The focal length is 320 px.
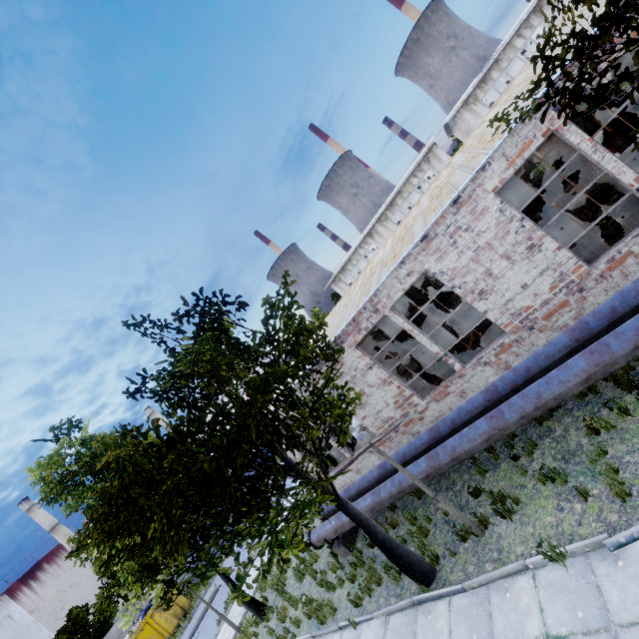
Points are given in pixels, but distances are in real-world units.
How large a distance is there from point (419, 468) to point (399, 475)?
78 cm

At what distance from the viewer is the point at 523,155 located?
307 inches

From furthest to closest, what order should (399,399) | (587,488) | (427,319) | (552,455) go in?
(427,319) → (399,399) → (552,455) → (587,488)

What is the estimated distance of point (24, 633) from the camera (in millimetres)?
42875

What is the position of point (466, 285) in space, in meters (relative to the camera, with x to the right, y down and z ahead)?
(4.33, -1.01, 9.40)

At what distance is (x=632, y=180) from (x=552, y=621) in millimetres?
8945

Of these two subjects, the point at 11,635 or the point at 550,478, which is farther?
the point at 11,635

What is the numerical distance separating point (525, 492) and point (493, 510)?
79 centimetres

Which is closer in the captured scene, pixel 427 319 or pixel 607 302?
pixel 607 302

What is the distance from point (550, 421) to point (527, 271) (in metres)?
3.93

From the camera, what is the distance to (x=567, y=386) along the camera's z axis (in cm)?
633

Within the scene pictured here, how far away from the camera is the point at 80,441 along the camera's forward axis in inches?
509

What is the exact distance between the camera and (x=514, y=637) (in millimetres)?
5215

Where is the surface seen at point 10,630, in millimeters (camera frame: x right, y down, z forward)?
(-40713, 40976, 42094)

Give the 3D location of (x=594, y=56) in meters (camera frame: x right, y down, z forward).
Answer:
(3.75, -3.59, 4.36)

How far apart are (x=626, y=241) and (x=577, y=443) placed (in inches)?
202

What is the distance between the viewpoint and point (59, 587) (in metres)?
71.7

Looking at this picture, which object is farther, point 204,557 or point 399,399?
point 399,399

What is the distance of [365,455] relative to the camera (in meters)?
13.4

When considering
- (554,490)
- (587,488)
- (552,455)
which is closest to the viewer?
(587,488)

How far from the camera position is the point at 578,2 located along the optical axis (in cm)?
405

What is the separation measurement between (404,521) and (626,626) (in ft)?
18.5

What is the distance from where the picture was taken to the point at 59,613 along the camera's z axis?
6862cm
